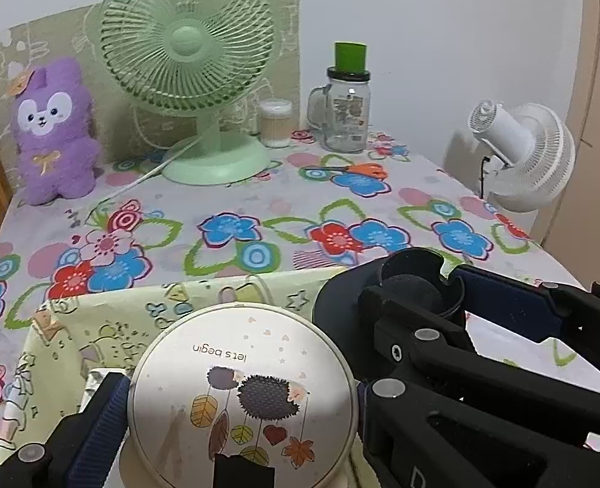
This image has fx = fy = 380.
(1) Taking pixel x=172, y=346 as the reference, how far behind it is pixel x=314, y=67 in depth, in meters?
Solution: 0.544
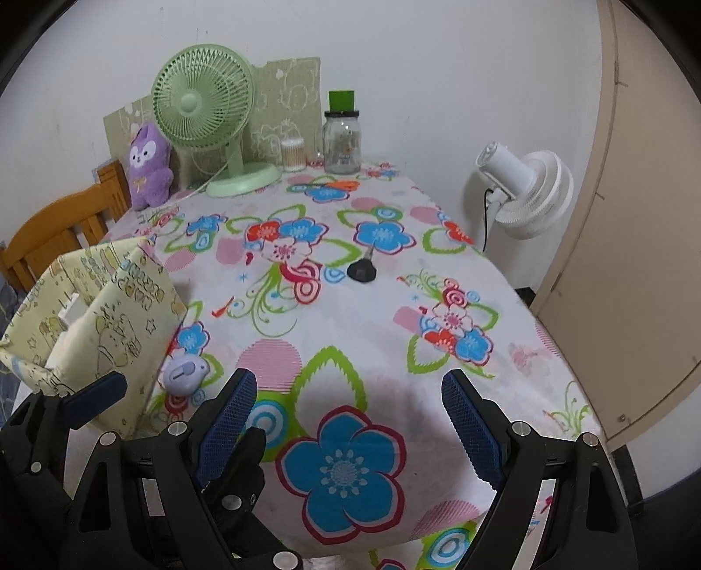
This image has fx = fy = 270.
(2) Taking pixel x=196, y=252 as the reference, how far behind it is pixel x=341, y=165 in depth, in meters?
Solution: 0.181
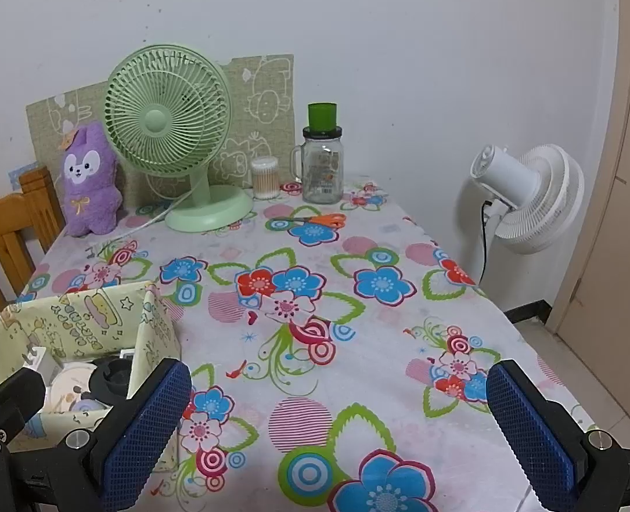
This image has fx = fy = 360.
(3) Taking pixel x=93, y=232 as the reference, how far behind it is pixel x=534, y=266 in depth, in meters?
Solution: 0.534
